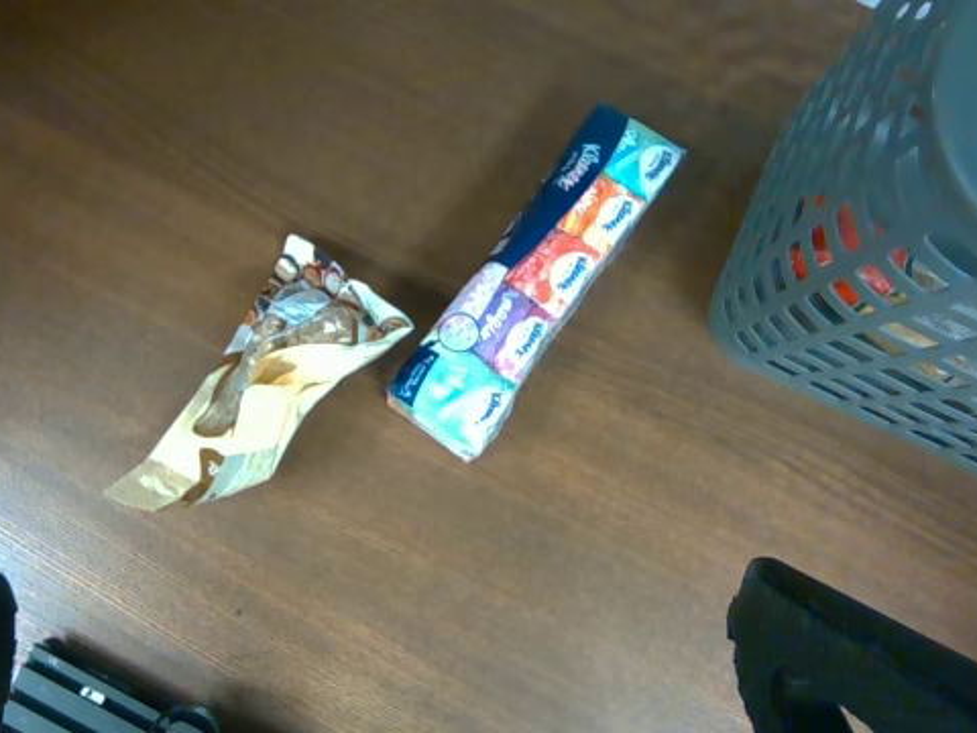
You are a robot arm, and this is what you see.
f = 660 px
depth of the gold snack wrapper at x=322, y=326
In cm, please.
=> Roughly 43.2 cm from the viewpoint.
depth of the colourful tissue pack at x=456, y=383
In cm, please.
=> Roughly 41.9 cm from the viewpoint.
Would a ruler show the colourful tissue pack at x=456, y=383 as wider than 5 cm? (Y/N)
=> Y.
